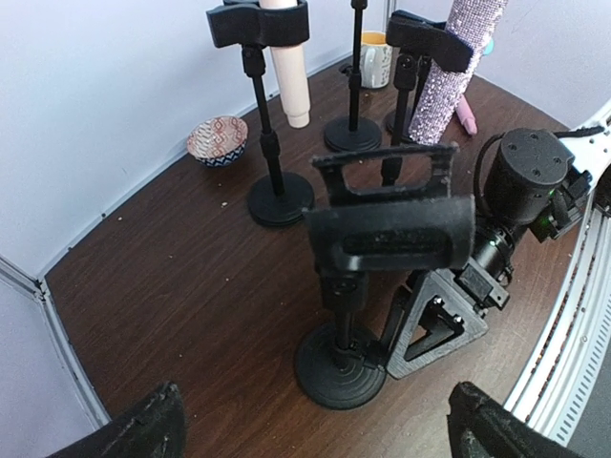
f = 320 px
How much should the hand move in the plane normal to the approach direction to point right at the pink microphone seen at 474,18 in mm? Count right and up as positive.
[123, 166]
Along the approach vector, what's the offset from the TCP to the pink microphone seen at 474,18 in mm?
183
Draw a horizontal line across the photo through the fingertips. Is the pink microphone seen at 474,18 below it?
no
